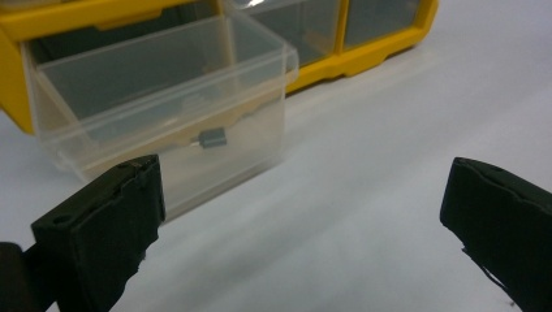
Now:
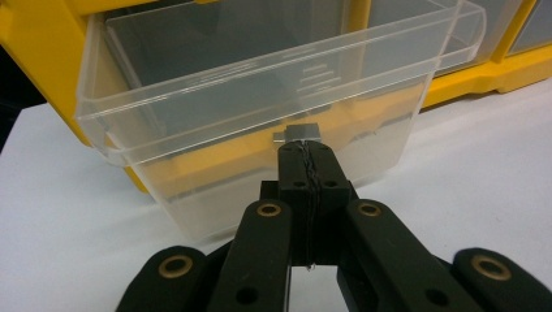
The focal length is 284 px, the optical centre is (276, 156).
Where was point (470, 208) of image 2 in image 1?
[316, 152]
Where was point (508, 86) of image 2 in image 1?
[349, 71]
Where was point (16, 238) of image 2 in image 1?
out of view
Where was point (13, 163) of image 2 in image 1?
out of view
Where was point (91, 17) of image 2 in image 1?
[22, 45]
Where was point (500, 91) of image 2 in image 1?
[347, 75]
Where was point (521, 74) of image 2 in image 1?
[356, 62]
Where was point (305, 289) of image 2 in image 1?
[204, 215]
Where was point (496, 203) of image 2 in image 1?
[333, 146]
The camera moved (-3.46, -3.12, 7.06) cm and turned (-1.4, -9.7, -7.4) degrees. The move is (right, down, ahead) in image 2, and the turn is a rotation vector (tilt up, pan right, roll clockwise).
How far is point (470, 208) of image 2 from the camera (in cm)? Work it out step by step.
Match in image 1: (316, 152)
Lens distortion: small
With the camera's turn undone = (316, 152) rotated by (1.4, 9.7, 7.4) degrees = (367, 153)
Shift in x = 367 - 470 = -103 px
Pixels from centre = 367 - 276 = 91 px
Depth = (focal length * move right - pixels from centre * move ahead) / shift = (284 * (-3.46) - 91 * 7.06) / (-103) = (-982.64 - 642.46) / (-103) = -1625.1 / (-103) = 15.8 cm
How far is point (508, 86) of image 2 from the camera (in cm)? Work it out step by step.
Match in image 1: (349, 71)
Lens distortion: small
With the camera's turn undone = (349, 71) rotated by (1.4, 9.7, 7.4) degrees = (416, 72)
Shift in x = 416 - 508 = -92 px
Pixels from centre = 416 - 276 = 140 px
Depth = (focal length * move right - pixels from centre * move ahead) / shift = (284 * (-3.46) - 140 * 7.06) / (-92) = (-982.64 - 988.4) / (-92) = -1971.04 / (-92) = 21.4 cm
